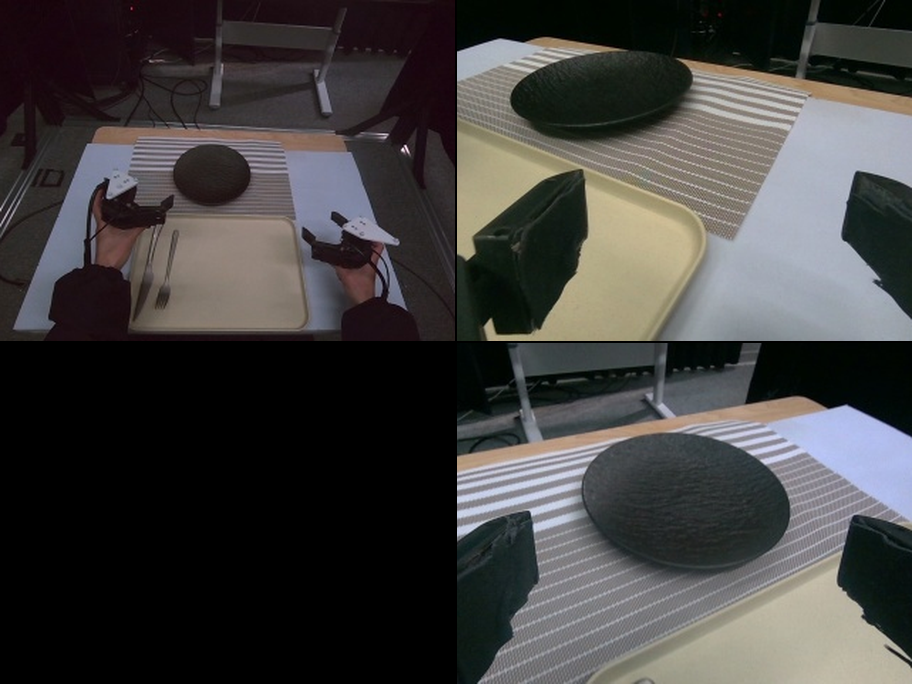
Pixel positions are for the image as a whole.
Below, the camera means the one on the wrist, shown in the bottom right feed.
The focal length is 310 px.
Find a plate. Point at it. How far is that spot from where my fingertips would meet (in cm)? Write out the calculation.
Where the fingertips would meet: at (685, 534), depth ≈ 11.4 cm
Plate: at (685, 495), depth ≈ 32.7 cm
Forward = object depth - fingertip depth = 32.7 - 11.4 = 21.3 cm
Right of the fingertips ≈ 1.8 cm
Down from the fingertips ≈ -2.7 cm
Distance = sqrt(forward^2 + right^2 + down^2) = sqrt(21.3^2 + 1.8^2 + (-2.7)^2) = 21.5 cm
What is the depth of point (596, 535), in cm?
28.9
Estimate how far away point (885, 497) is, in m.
0.37
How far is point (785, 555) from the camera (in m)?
0.29
